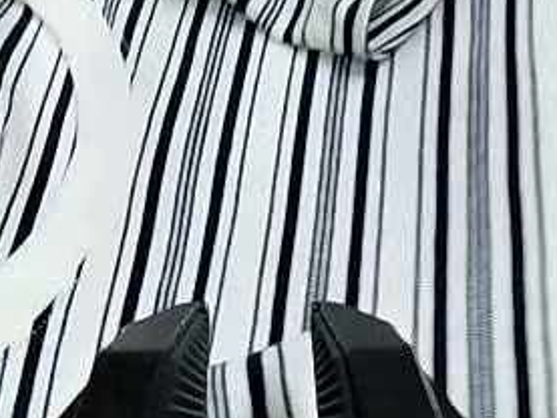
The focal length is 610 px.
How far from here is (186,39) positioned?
18.5cm

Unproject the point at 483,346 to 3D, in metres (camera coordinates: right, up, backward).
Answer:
(0.043, -0.029, -0.127)

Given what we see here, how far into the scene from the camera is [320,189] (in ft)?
0.503

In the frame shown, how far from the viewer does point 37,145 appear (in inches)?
6.52

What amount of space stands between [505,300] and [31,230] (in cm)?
11.4

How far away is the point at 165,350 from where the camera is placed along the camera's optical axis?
0.077 meters

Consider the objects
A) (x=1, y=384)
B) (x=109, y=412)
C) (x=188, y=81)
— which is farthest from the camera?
(x=188, y=81)

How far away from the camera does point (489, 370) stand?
0.124m

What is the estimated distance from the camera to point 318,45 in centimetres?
17.6

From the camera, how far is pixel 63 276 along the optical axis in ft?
0.474

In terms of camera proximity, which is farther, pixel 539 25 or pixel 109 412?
pixel 539 25

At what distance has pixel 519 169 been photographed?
15.2 centimetres

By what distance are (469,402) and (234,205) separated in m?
0.071

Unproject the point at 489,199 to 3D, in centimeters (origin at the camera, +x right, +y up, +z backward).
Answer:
(5.0, 0.2, -14.8)

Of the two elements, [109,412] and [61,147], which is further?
[61,147]

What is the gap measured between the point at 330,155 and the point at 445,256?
0.130 ft

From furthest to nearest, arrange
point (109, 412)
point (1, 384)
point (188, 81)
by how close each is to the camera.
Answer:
point (188, 81) > point (1, 384) > point (109, 412)

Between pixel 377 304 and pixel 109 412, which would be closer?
pixel 109 412

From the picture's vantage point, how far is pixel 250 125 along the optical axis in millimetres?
166

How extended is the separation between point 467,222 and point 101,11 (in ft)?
0.414

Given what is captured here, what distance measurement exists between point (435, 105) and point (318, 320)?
0.089 metres

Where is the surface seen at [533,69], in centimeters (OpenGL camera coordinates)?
(6.8, 3.7, -16.9)
